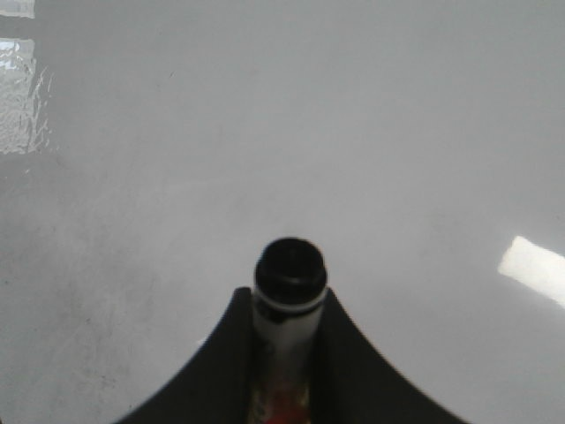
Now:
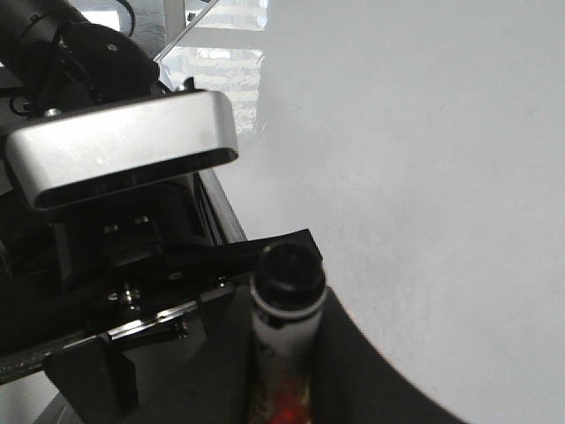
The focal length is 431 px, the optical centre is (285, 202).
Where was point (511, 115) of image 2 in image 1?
[221, 59]
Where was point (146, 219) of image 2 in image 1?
moved
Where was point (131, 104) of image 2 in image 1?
moved
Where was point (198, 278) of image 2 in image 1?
moved
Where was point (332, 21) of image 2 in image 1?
out of view
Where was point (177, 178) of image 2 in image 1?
moved
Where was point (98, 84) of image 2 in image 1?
moved
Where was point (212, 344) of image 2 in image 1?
on the gripper
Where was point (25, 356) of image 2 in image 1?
moved
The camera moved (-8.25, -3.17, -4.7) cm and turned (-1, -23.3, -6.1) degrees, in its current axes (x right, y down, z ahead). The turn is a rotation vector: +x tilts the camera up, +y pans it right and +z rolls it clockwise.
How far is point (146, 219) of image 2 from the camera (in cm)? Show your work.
Match in image 1: it moved, so can't triangulate
Depth ≈ 18.2 cm
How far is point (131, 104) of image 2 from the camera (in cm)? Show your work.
Match in image 1: it moved, so can't triangulate
Depth ≈ 13.7 cm
